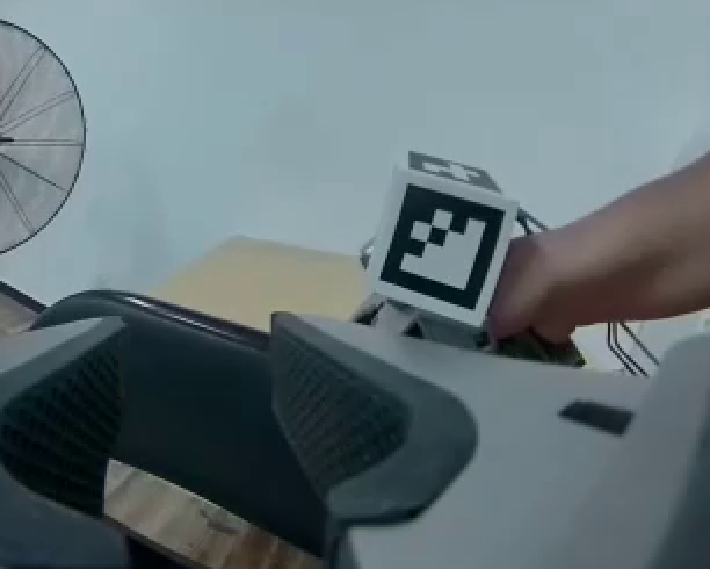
What distance is pixel (356,49) from the camera at? (Unit: cm) Number only.
=> 112.8
Looking at this photo, would you say pixel (469,317) is nearer to the camera than pixel (312,105)? Yes or no?
=> Yes.
How far away from the viewer does pixel (277,56) sit? (Unit: cm) Number only.
=> 113.0
I'm trying to figure out if pixel (432,310) or pixel (448,33) is closer to the camera. Which?
=> pixel (432,310)
How far back from the lens is pixel (200,59)? (Unit: cm) Number only.
=> 112.4
What is the direct line distance between pixel (277,56) and pixel (200,59)? (Unit: cm) Number only.
=> 33.9
